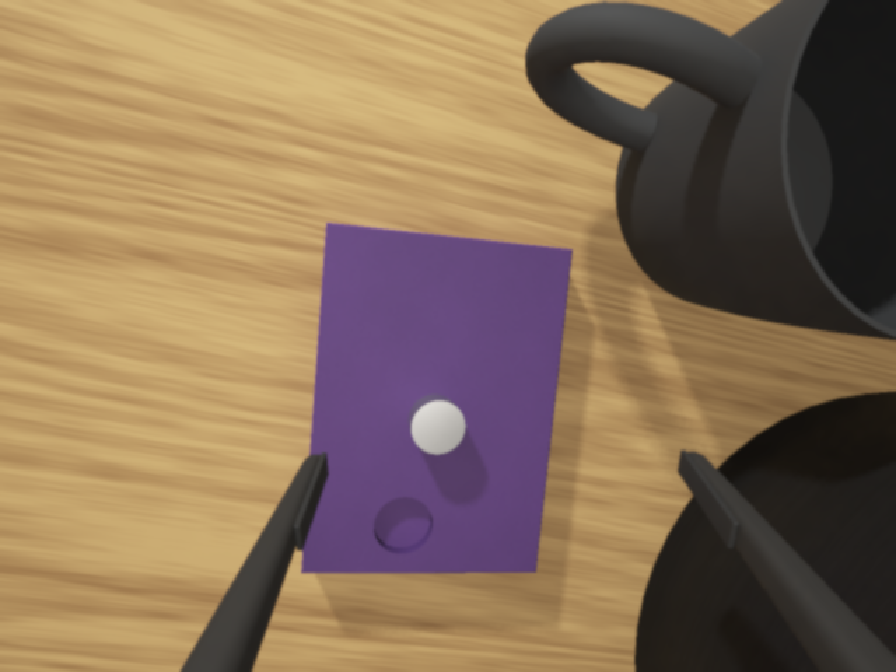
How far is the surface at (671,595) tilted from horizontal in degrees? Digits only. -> 73
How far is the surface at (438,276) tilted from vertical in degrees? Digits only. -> 90
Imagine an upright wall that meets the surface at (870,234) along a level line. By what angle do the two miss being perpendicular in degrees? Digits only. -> 85
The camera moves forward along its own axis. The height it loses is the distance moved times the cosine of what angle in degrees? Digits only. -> 12
